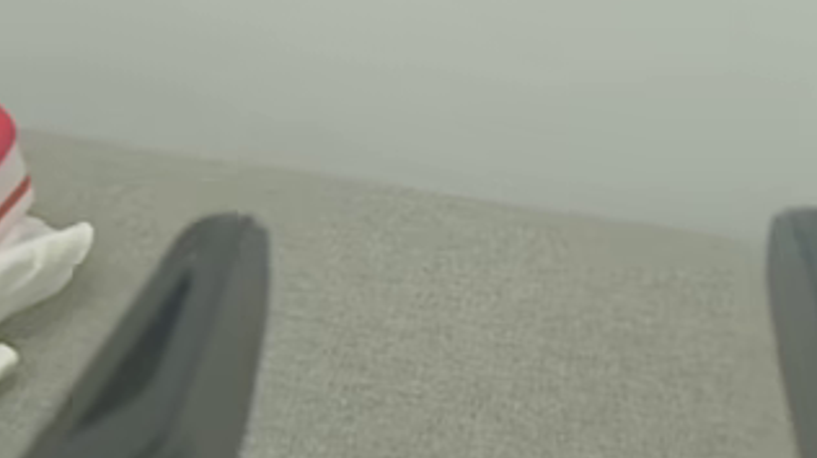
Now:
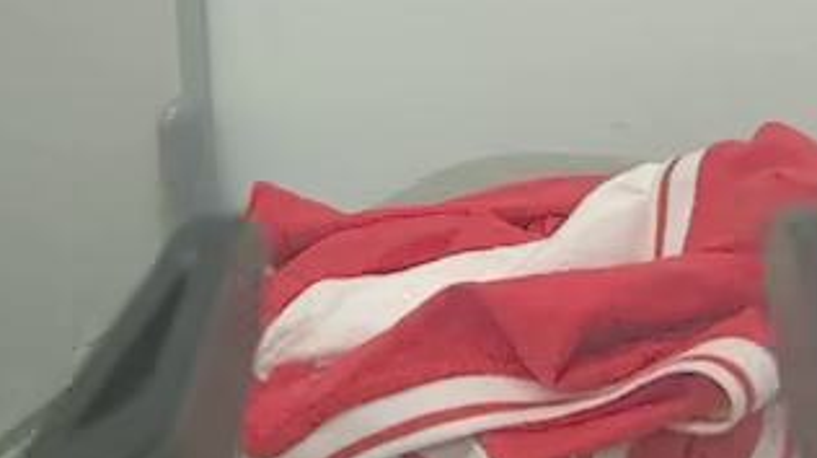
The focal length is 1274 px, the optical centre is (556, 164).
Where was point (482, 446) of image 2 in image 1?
out of view
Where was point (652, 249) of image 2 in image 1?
out of view
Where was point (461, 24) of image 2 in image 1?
out of view
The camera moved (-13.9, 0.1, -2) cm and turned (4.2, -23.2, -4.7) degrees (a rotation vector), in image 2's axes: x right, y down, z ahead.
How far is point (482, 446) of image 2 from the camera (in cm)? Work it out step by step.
Same point in image 1: out of view, so can't triangulate
Depth by eye ~ 33.5 cm
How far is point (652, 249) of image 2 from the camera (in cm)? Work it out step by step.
Same point in image 1: out of view, so can't triangulate
Depth by eye ~ 38.8 cm
